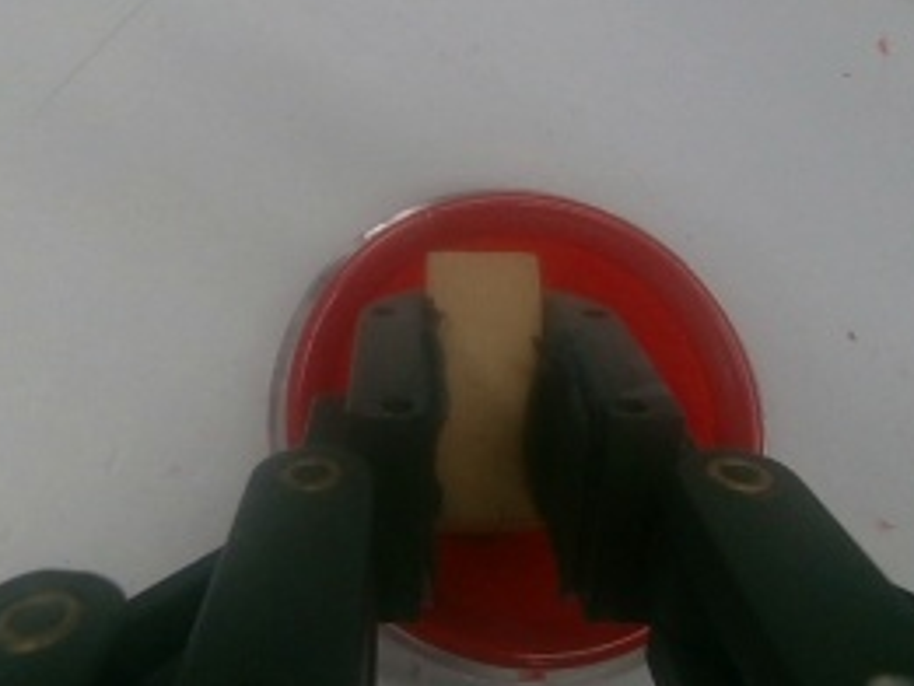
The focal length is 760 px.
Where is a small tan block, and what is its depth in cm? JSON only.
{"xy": [485, 285], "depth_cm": 10.0}
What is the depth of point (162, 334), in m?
0.133
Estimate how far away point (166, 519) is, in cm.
12.4
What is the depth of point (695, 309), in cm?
12.7
